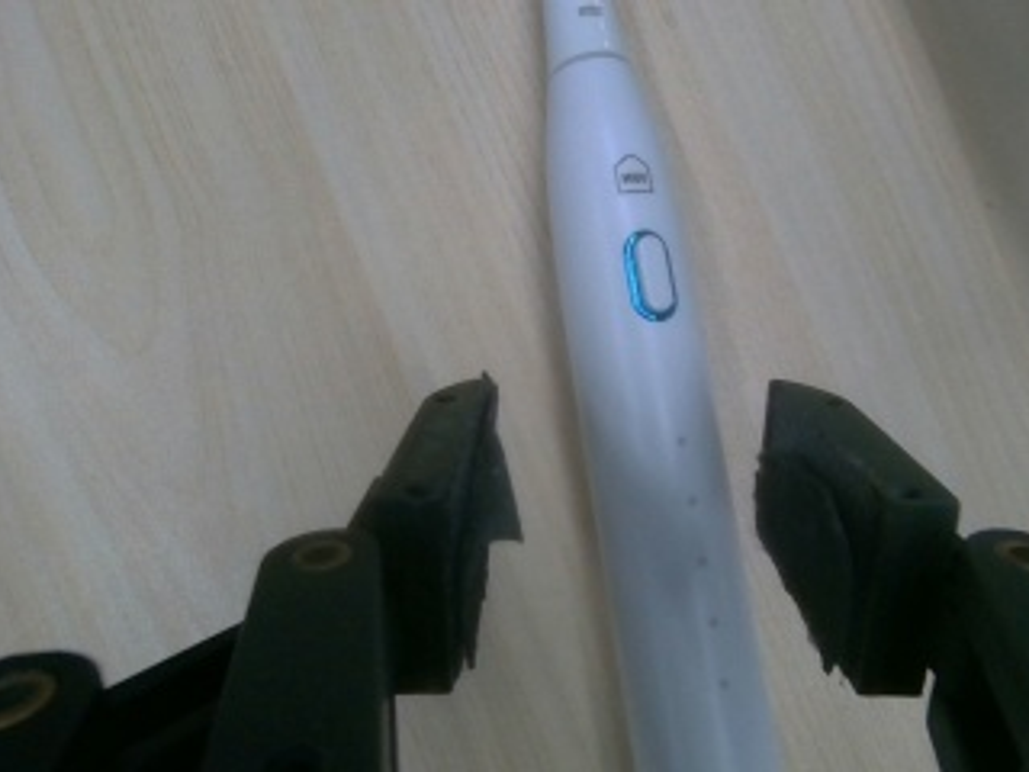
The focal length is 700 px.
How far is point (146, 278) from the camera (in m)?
0.142
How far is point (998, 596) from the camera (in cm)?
6.0
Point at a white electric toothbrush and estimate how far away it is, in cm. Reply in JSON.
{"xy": [699, 725], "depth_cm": 11.4}
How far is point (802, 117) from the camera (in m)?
0.148
